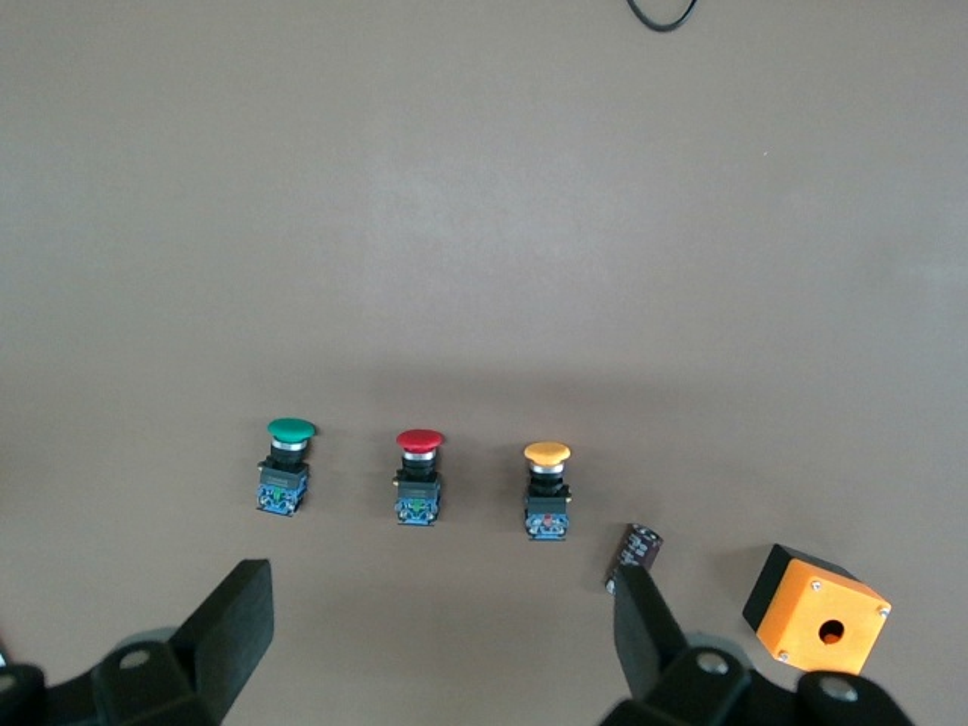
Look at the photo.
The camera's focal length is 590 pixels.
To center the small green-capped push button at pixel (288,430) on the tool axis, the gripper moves 155 mm to the left and 33 mm down.
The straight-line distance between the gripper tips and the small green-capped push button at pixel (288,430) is 366 mm.
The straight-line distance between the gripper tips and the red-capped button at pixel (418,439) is 336 mm.
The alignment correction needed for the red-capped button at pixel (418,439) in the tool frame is 45 mm to the left and 41 mm down.
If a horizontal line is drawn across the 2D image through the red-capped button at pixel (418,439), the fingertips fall below it.
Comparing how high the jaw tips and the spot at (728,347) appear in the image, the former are lower.
